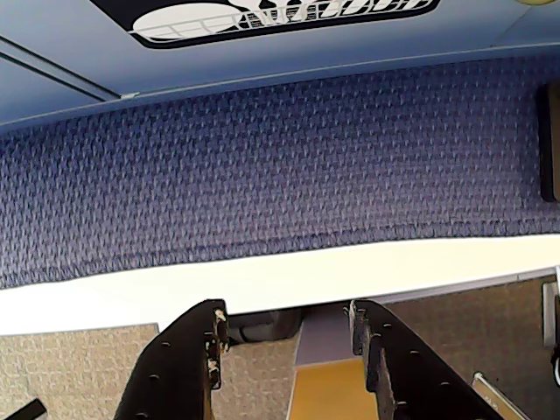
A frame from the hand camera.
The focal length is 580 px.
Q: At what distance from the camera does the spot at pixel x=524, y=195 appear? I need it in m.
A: About 0.316 m from the camera.
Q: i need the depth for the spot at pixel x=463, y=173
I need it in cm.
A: It's about 31.5 cm away.
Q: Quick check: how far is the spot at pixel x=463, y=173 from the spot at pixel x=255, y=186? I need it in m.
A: Somewhere around 0.115 m.
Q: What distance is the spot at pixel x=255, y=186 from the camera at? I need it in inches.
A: Around 12.6 in.
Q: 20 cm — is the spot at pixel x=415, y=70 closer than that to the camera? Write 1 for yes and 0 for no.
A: 0
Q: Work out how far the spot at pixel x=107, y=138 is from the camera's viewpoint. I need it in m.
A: Around 0.320 m.
